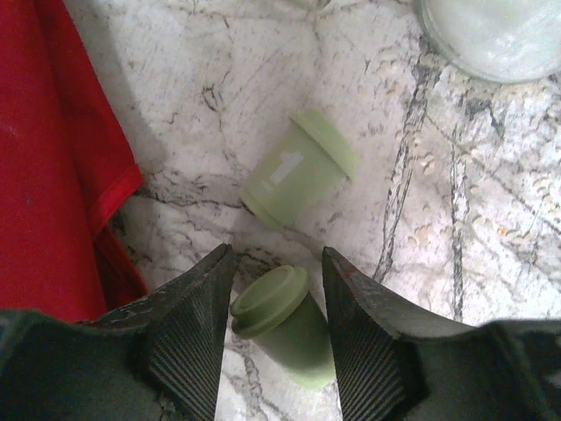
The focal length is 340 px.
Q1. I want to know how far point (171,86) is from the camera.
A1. About 15.3 centimetres

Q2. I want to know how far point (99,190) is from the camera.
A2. About 13.0 centimetres

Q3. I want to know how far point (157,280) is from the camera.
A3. About 15.2 centimetres

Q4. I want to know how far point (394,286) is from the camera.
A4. About 15.6 centimetres

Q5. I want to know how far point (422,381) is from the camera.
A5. About 5.3 centimetres

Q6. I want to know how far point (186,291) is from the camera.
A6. About 9.3 centimetres

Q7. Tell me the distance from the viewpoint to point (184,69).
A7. About 15.3 centimetres

